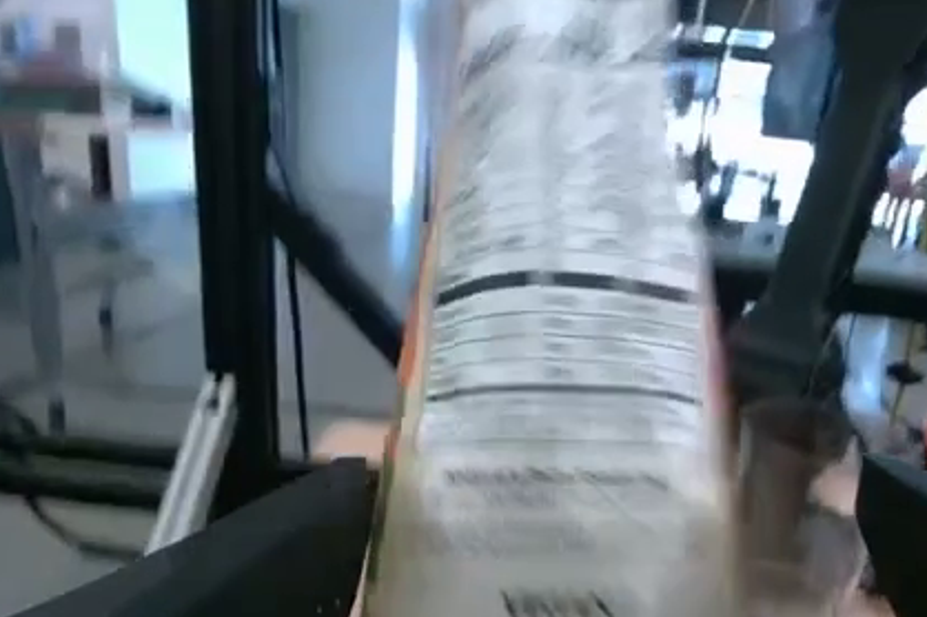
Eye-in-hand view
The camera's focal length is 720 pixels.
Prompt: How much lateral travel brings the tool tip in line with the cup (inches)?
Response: right 4.7 in

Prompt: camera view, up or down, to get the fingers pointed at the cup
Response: down

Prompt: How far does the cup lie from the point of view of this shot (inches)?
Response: 14.8 in

